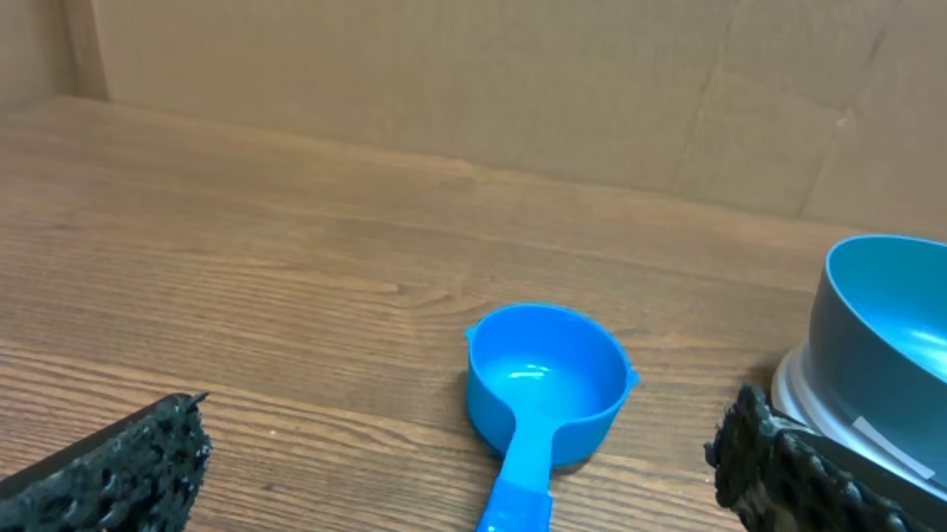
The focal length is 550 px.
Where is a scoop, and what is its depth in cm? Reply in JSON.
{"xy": [551, 375], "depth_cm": 33.1}
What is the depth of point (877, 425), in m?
0.259
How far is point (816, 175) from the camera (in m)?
0.590
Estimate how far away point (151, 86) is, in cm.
63.0
